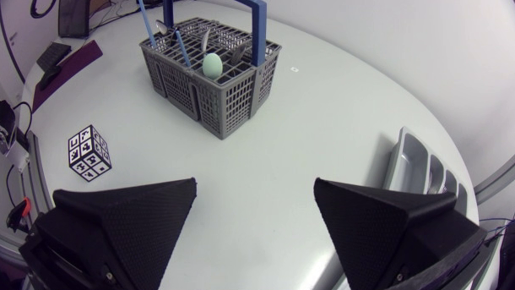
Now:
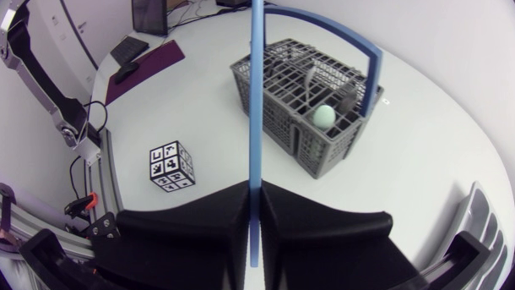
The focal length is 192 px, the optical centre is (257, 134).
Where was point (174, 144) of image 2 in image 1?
[88, 128]
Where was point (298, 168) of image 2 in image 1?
[205, 133]
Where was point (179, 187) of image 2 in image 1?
[97, 173]
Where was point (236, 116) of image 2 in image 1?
[147, 94]
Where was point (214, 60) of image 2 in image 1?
[128, 52]
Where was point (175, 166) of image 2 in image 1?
[89, 148]
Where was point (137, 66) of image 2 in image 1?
[59, 69]
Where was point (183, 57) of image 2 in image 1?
[101, 54]
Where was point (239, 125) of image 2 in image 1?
[149, 102]
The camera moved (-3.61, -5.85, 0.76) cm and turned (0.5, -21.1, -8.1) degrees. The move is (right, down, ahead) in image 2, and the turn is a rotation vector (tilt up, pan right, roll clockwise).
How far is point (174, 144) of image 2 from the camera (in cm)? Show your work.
In image 1: (88, 128)
Lens distortion: too large to triangulate
Depth by eye ≈ 30.5 cm
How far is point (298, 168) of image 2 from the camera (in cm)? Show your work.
In image 1: (205, 133)
Lens distortion: small
Corrected for the turn = (205, 133) rotated by (-0.5, 21.1, 8.1) degrees = (277, 133)
Parallax in y = 133 - 168 = -35 px
Pixels from centre = 133 - 134 = -1 px
Depth = (focal length · move down - pixels from centre · move ahead) / parallax = (192 · (-5.85) - (-1) · 0.76) / (-35) = (-1123.2 - (-0.76)) / (-35) = -1122.44 / (-35) = 32.1 cm
